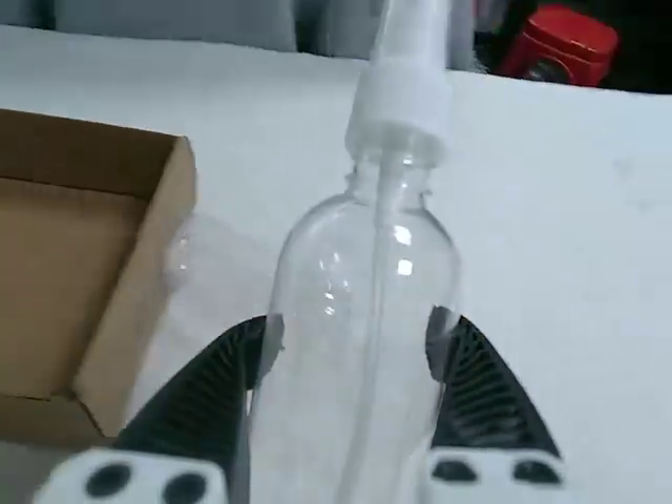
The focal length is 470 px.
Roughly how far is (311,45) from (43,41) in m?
0.246

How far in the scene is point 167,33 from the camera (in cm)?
44.5

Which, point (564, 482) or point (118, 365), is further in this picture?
point (118, 365)

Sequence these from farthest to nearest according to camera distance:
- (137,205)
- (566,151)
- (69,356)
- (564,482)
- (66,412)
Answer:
(566,151) > (137,205) > (69,356) > (66,412) > (564,482)

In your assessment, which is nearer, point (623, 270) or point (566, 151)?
point (623, 270)

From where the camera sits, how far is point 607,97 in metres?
0.545

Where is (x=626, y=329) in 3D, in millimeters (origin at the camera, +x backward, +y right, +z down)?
(-311, 183, 50)

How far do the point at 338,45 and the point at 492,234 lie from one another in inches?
10.54

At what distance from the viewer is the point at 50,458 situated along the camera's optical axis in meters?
0.207

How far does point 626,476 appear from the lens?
0.242 m

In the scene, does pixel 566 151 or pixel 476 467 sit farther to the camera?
pixel 566 151

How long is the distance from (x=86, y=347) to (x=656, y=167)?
0.499m

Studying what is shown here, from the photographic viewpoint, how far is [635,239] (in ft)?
1.237

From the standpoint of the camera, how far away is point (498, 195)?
1.267ft

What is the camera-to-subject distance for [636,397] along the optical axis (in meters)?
0.276

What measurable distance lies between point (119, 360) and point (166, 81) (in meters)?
0.287

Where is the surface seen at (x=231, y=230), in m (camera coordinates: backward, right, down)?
(-0.312, -0.076, -0.015)

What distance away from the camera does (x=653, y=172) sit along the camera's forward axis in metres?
0.450

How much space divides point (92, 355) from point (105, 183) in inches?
6.22

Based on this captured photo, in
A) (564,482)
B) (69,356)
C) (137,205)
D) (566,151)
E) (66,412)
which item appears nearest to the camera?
(564,482)

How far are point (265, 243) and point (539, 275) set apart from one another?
0.625 feet

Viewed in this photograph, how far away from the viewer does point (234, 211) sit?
0.325m

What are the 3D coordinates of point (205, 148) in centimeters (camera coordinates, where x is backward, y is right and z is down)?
(-36.5, -10.8, -8.0)
